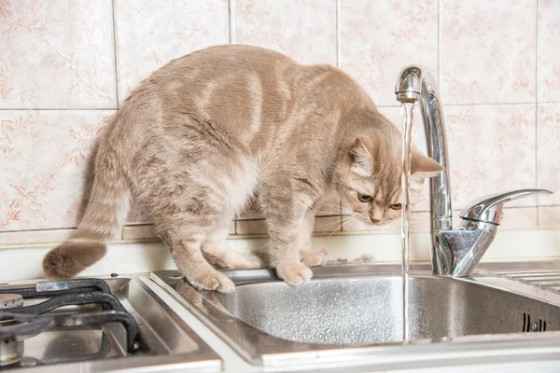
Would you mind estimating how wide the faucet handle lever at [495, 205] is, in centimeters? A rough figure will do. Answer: 4 centimeters, roughly.
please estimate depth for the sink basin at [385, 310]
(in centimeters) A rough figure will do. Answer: About 101 centimeters from the camera.
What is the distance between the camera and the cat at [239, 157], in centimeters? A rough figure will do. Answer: It's about 103 centimeters away.
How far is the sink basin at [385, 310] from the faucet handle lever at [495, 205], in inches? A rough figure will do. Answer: Looks like 7 inches.
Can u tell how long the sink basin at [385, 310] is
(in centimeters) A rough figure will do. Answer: Looks like 40 centimeters.
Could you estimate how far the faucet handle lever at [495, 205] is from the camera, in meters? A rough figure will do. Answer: It's roughly 1.00 meters from the lens.
